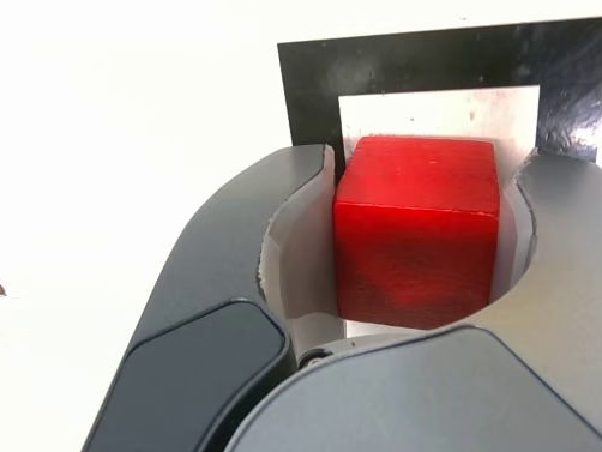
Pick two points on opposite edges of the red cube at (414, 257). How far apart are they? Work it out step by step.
True span ~ 5.7 cm
Edge pixels: (412, 326), (418, 138)
Span in pixels = sqrt((418 - 412)**2 + (326 - 138)**2) = 188 px
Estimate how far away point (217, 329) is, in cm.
7.2
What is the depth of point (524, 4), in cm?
12.9
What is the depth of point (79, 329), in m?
0.230
